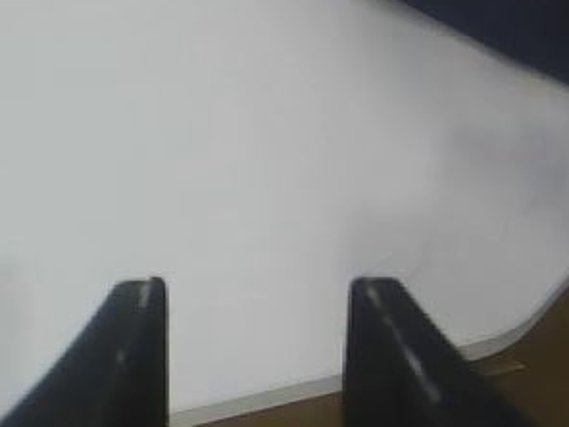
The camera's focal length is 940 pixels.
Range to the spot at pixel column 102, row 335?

10.1 cm

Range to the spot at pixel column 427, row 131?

40.3 cm

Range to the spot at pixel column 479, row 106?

40.8 cm

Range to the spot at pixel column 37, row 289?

37.3 cm

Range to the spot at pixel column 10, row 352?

36.1 cm

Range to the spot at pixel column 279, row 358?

35.6 cm

